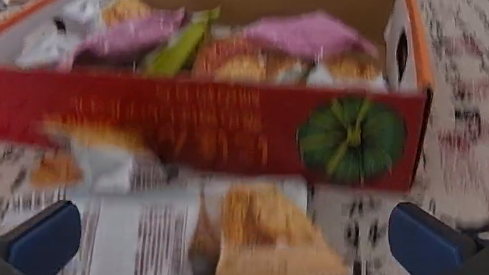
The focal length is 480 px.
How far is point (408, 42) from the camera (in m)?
0.31
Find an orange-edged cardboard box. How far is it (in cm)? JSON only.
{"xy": [325, 135], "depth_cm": 24.5}
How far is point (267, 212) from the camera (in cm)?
21.9
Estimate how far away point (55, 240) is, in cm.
10.8
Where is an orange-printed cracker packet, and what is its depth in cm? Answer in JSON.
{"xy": [272, 247], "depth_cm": 20.2}
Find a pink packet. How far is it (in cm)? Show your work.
Location: (127, 41)
Opposite edges: (115, 25), (130, 61)
Size in pixels = sqrt((130 - 115)^2 + (61 - 25)^2) = 39 px
Actual size: about 2.5 cm
Depth = focal length * actual size / size in pixels = 480 * 2.5 / 39 = 30.8 cm
